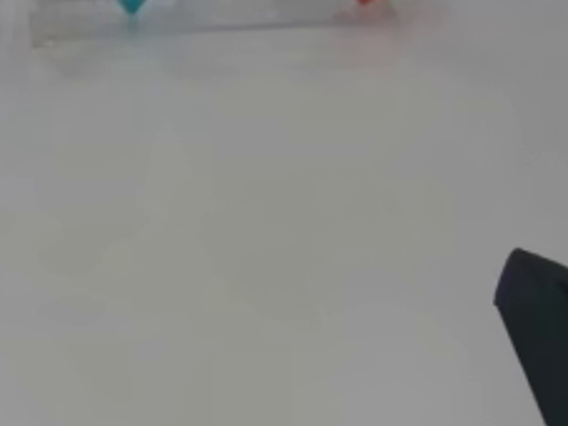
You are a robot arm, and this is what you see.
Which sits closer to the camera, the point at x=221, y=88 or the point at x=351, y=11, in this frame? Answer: the point at x=221, y=88
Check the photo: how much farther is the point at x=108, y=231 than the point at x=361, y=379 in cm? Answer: approx. 5.3 cm
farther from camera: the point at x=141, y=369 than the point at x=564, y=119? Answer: no
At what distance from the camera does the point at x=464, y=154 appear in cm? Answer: approx. 43.1 cm
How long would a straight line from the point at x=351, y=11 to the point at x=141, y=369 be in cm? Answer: approx. 32.8 cm
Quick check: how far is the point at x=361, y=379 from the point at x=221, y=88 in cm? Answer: approx. 21.8 cm
